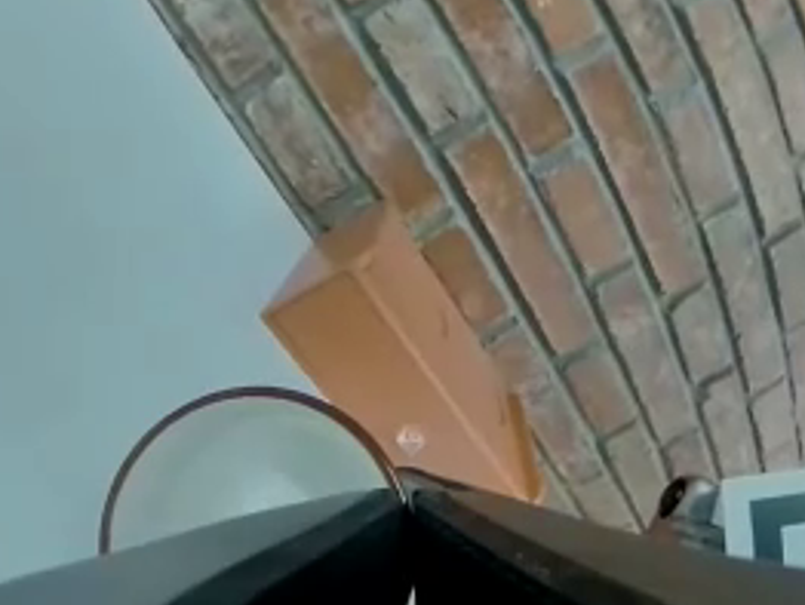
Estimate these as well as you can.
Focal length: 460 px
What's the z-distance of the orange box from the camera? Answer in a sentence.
The orange box appears at a camera distance of 0.260 meters.
